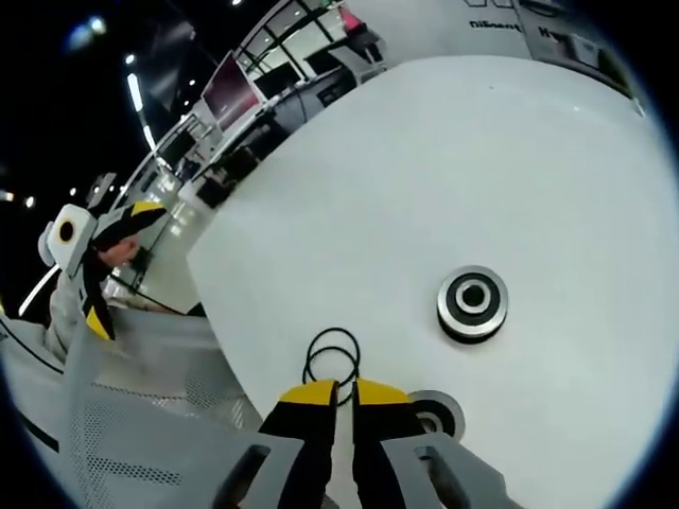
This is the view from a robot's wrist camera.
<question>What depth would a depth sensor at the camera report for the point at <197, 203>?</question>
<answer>3072 mm</answer>
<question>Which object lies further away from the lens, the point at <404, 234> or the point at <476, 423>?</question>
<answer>the point at <404, 234></answer>
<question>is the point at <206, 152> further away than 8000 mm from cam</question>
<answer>no</answer>
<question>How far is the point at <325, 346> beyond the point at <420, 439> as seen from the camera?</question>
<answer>104 mm</answer>
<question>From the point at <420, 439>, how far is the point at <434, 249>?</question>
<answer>130 mm</answer>
